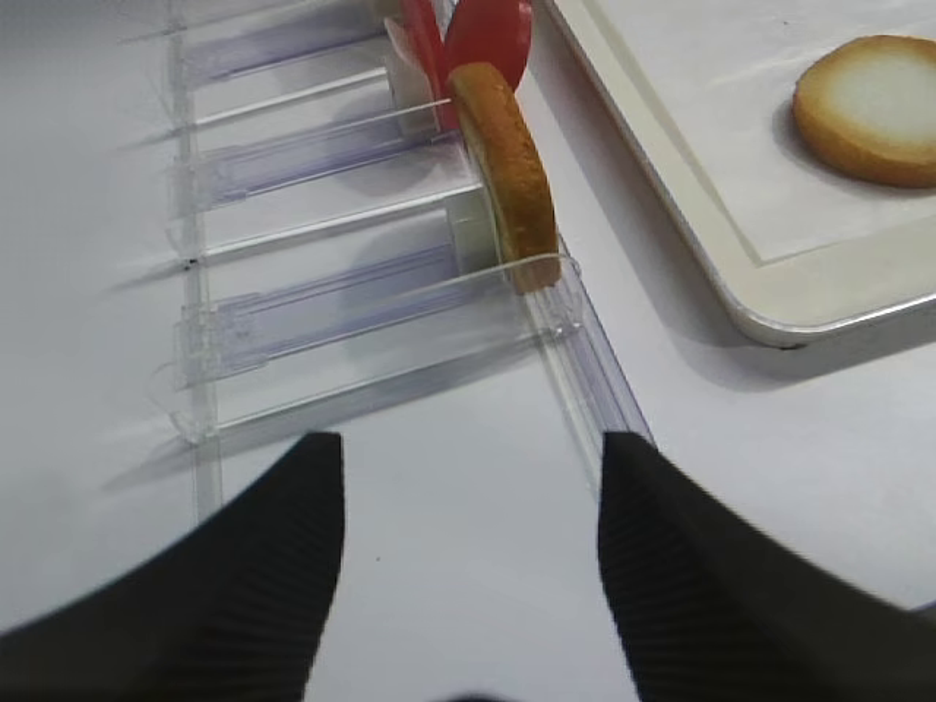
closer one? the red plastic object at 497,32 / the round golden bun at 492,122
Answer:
The round golden bun, I think.
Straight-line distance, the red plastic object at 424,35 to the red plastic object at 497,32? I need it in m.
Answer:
Roughly 0.040m.
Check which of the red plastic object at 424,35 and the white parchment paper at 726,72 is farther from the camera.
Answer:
The white parchment paper, by depth.
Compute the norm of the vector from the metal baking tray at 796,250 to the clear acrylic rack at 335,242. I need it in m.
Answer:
I get 0.224m.
